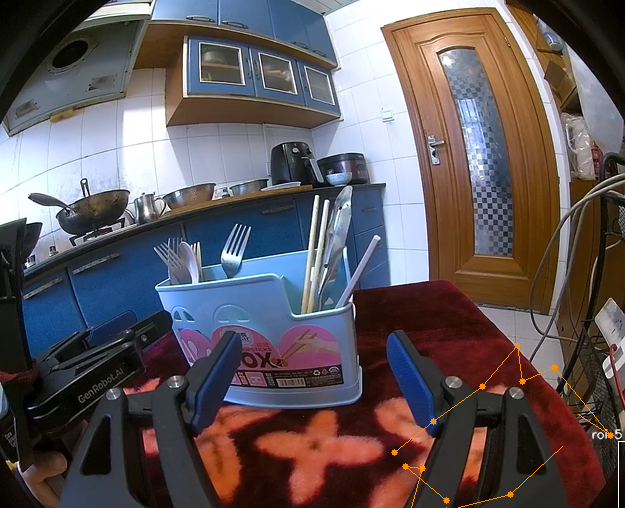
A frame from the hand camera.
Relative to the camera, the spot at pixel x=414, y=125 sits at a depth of 1166 millimeters.
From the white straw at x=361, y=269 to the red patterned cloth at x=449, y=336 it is 197 millimeters.
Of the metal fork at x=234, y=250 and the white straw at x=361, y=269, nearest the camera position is the white straw.
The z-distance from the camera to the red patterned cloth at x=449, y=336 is 268 millimeters.
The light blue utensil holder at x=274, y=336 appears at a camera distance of 189 millimeters.
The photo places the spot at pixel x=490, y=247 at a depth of 1134 millimeters.
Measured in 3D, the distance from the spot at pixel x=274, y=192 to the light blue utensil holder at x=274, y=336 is 750 millimeters.
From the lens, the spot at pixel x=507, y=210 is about 992 millimeters away.
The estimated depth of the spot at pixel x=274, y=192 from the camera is 845 millimeters.
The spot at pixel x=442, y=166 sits 1163 millimeters from the camera.
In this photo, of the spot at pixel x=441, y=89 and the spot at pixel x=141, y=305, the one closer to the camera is the spot at pixel x=141, y=305.
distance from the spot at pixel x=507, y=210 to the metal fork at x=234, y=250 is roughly 1431 millimeters
